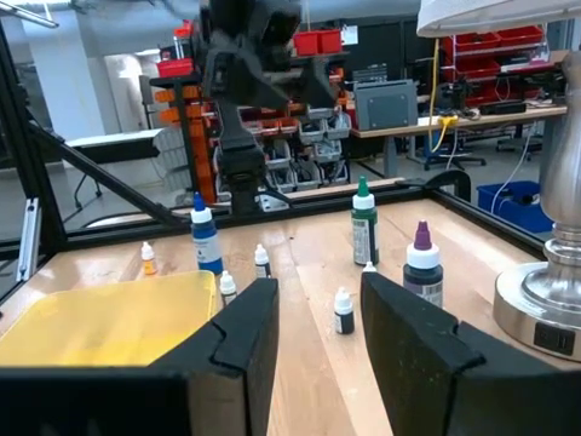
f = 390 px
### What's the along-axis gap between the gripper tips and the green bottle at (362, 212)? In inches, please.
~15.2 inches

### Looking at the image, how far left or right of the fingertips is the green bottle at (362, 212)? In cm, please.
right: 9.2 centimetres

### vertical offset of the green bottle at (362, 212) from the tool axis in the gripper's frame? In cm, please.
down: 11.5 centimetres

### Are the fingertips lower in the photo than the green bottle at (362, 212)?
yes

